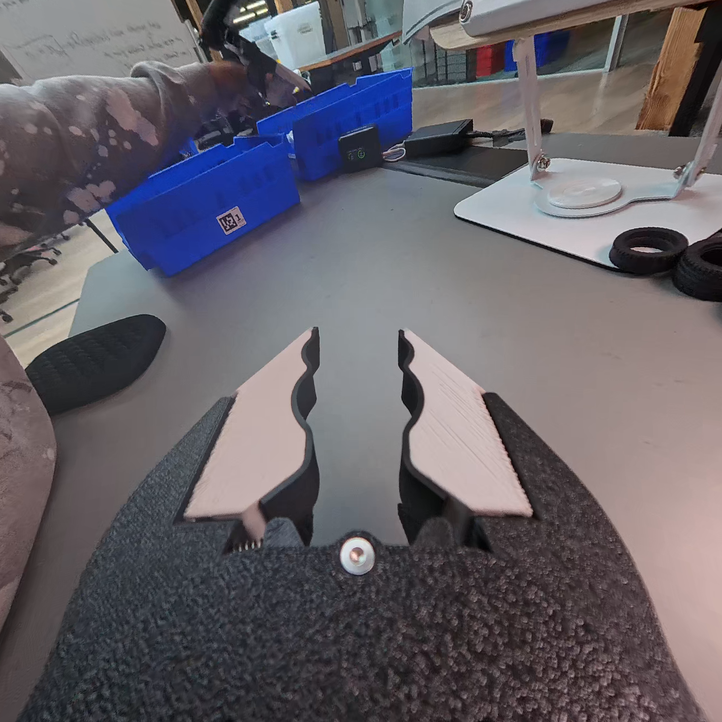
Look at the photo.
1. Camera-to-spot at pixel (143,376) range (millimetres)? Digits only.
323
2. Estimate the distance between the camera and the spot at pixel (258,587). (in millimetres) Digits only.
48
3. Report the depth value at the spot at pixel (270,480). (in millimetres) Digits only.
68
4. please estimate depth for the spot at pixel (427,137)
(in millimetres) Digits only.
523
5. How long would a straight line from the spot at pixel (143,376) to the spot at pixel (667,340) be (millimetres)? Digits only.
447
